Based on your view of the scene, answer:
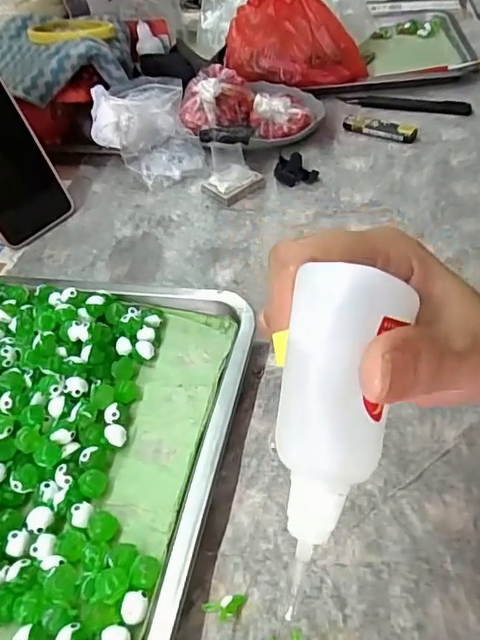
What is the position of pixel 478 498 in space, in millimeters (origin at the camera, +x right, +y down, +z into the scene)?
(132, 98, 280)

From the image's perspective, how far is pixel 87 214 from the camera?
1.692ft

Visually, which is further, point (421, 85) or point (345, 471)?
point (421, 85)

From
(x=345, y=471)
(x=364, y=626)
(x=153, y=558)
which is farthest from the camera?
(x=153, y=558)

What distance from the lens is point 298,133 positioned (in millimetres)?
536

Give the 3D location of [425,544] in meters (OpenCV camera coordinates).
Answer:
(0.098, 0.118, 0.270)

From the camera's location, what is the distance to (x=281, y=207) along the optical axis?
1.565ft

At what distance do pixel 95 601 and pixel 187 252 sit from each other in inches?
10.89

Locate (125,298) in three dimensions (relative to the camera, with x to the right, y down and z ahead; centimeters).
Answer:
(-8.7, -1.7, 40.4)

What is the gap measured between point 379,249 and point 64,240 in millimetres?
389

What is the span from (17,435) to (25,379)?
0.136 ft

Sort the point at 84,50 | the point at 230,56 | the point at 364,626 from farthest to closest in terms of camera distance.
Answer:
the point at 230,56 > the point at 84,50 > the point at 364,626

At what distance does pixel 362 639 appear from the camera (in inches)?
9.76

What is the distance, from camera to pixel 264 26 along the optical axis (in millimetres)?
573

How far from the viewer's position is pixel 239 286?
0.419 meters

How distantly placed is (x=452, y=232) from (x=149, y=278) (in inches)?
10.22

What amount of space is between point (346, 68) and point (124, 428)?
0.473m

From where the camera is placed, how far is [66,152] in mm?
570

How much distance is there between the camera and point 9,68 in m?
0.570

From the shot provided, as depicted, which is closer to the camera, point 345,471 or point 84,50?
point 345,471

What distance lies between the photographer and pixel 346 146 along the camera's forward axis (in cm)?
53.3

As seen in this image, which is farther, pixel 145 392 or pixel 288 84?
pixel 288 84

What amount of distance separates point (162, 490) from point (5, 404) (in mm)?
111
